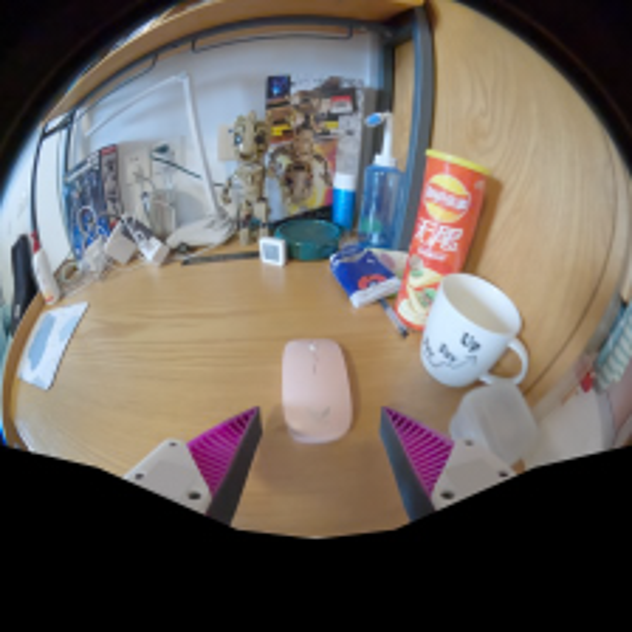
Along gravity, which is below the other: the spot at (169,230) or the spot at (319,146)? spot at (169,230)
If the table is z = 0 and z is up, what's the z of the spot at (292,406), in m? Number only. 0.018
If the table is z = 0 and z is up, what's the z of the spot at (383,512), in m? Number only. 0.000
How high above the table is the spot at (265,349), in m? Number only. 0.000
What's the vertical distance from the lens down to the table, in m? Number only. 0.208
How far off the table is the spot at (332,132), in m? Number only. 0.223
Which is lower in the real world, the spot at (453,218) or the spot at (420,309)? spot at (420,309)
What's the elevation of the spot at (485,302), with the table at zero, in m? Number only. 0.075
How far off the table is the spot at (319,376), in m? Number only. 0.019
